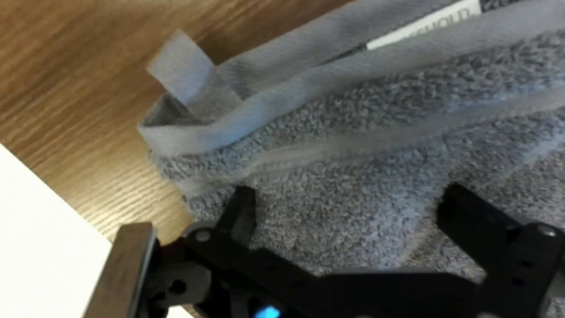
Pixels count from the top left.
Operator: i need the depth for point (417, 261)
Robot: Approximately 16.3 cm.
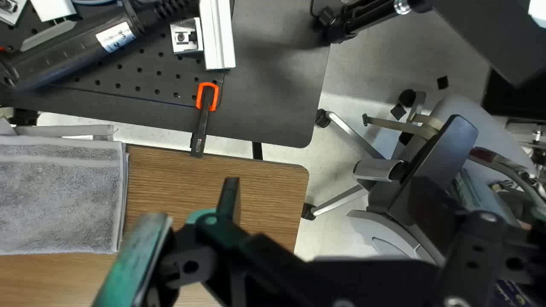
Operator: i need the depth for the wooden table at (170, 178)
Robot: Approximately 46.8 cm.
